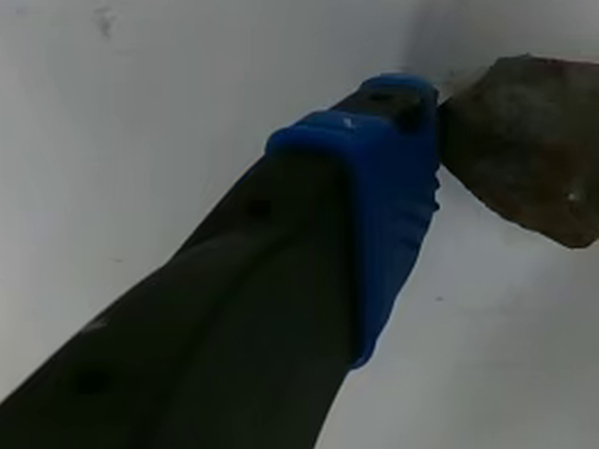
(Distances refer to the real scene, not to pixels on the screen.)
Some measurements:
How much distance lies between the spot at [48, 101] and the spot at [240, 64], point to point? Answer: 2.6 centimeters
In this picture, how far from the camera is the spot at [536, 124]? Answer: 11.9 centimeters
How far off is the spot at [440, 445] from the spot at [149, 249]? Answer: 6.0 centimeters
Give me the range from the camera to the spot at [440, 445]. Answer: 15.5 centimeters
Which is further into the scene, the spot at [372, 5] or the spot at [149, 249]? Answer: the spot at [149, 249]
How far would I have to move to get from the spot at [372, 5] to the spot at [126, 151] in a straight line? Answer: 4.0 centimeters
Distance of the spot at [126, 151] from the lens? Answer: 12.7 centimeters
